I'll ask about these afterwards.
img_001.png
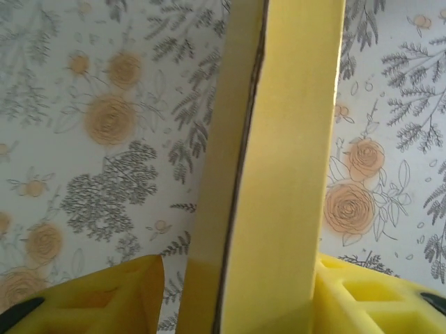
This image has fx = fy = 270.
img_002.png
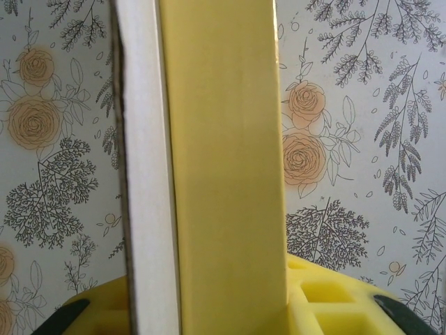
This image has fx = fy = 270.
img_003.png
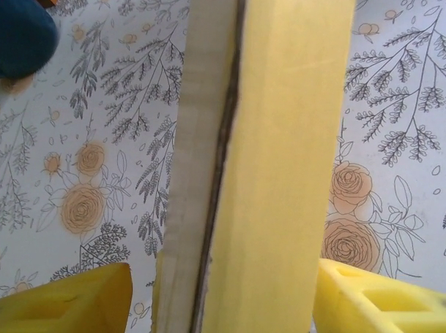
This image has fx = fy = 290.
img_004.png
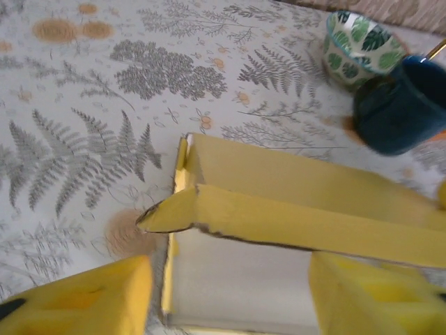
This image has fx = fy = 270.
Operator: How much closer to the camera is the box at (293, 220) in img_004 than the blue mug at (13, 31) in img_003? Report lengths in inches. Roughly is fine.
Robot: 5
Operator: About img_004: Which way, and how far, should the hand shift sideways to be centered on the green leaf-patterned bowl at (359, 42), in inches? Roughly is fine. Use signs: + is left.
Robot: -8
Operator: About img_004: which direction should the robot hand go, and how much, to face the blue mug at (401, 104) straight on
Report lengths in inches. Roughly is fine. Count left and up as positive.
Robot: [-7, 0]
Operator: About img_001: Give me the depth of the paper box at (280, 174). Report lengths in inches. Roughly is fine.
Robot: 3
